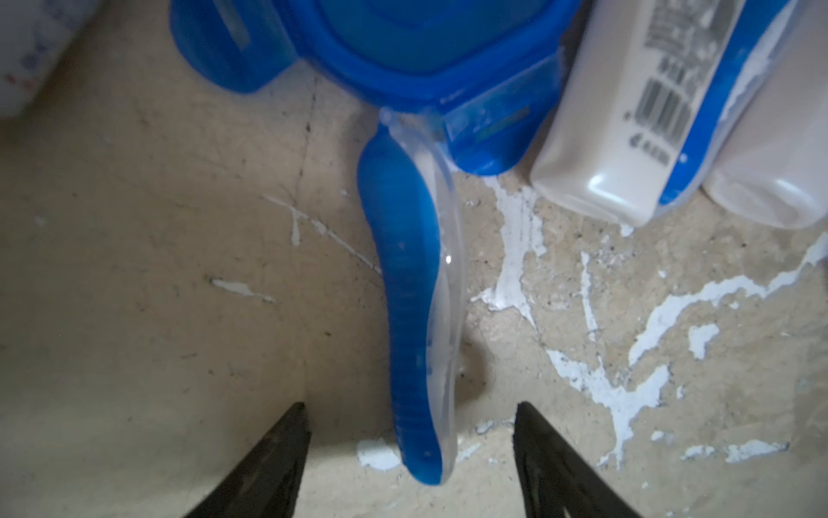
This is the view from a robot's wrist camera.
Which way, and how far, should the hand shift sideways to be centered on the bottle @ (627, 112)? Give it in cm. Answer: For the bottle @ (627, 112): 5 cm to the right.
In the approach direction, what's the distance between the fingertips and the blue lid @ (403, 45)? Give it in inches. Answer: 1 in ahead.
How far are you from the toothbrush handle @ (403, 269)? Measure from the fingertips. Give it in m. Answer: It's 0.05 m.
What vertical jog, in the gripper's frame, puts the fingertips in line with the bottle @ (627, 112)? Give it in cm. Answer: The up/down move of the end effector in its own frame that lines it up with the bottle @ (627, 112) is 9 cm up.
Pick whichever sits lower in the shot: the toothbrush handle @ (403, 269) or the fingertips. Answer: The fingertips are lower in the shot.
